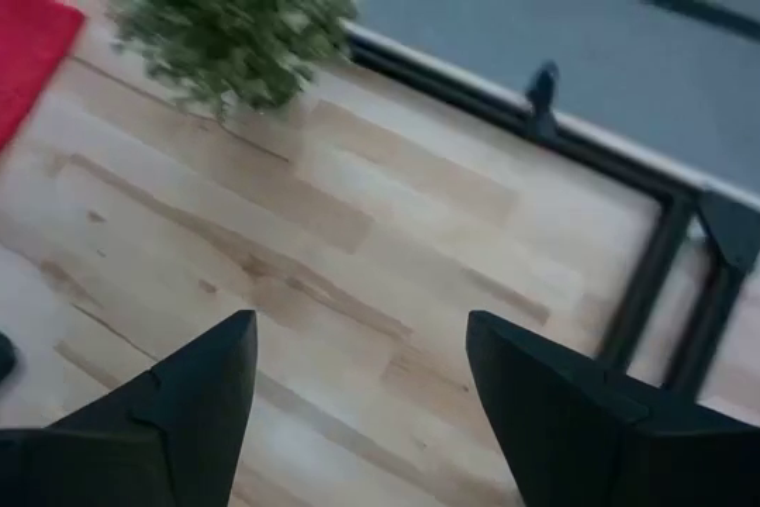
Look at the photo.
- fingertip plane to the plant: 260mm.
- the black frame rail at (735,223) offset from gripper (L/R): 340mm right.
- TCP to the black frame rail at (735,223) along tool axis: 281mm.
- wrist image vertical delta from the tool axis to the plant: 78mm up.
- L/R offset from the fingertips to the plant: 85mm left.
